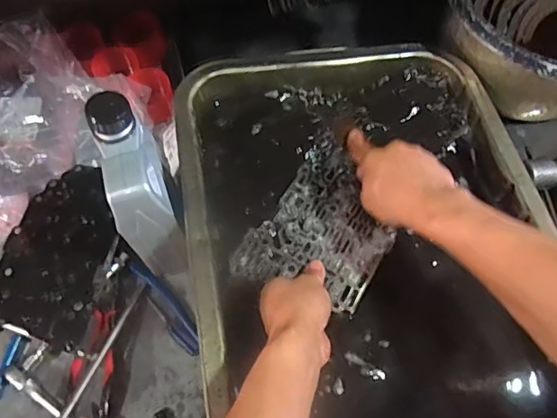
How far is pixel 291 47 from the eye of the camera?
779 millimetres

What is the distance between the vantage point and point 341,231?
0.58 m

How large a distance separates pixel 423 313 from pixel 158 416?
11.95 inches

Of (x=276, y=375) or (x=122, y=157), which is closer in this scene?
(x=276, y=375)

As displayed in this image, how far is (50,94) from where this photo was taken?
2.375 ft

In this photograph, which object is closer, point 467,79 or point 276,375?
point 276,375

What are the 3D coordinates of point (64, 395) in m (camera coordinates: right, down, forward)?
(-0.236, 0.206, 0.567)

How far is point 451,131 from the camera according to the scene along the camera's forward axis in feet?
2.12

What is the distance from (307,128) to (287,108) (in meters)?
0.04

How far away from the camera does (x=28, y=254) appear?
62.6cm

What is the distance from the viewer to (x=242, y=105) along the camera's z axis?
0.64m

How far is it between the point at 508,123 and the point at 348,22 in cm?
27.7

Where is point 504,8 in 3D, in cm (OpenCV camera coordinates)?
(30.0, -26.6, 68.1)

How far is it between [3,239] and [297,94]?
0.42 metres

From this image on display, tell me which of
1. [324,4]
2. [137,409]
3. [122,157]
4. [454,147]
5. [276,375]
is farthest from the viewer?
[324,4]

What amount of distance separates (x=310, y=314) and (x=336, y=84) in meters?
0.36

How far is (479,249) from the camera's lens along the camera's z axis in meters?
0.43

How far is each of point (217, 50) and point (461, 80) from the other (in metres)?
0.35

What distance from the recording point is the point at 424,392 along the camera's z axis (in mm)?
517

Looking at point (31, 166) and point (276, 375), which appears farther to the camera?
point (31, 166)

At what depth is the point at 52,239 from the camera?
0.64 metres

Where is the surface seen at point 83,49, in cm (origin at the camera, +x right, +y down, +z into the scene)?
(-29.4, -23.9, 77.2)

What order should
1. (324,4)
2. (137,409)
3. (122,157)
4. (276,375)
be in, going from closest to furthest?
(276,375) < (122,157) < (137,409) < (324,4)
